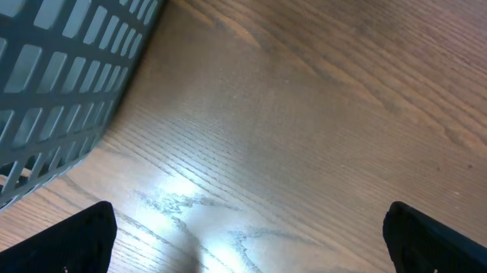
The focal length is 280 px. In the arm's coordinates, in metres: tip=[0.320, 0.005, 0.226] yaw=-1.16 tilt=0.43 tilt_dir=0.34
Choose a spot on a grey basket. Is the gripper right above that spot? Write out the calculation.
Grey basket: at (62, 14)
Going straight down, the gripper lands at: (240, 140)
Error right in the image: about -0.097 m
Error up in the image: about 0.086 m
Image right, in the arm's axes = (cos(yaw), sin(yaw)) = (cos(-1.16), sin(-1.16)) = (0.399, -0.917)
Image up, in the arm's axes = (-sin(yaw), cos(yaw)) = (0.917, 0.399)
Move = error right * image right + error up * image up = -0.097 * (0.399, -0.917) + 0.086 * (0.917, 0.399) = (0.040, 0.123) m
Goal = tip + move = (0.320, 0.005) + (0.040, 0.123) = (0.360, 0.128) m
Length of the move = sqrt(0.040^2 + 0.123^2) = 0.129 m
Lined up (within 0.02 m)? 0.129 >= 0.02, so no
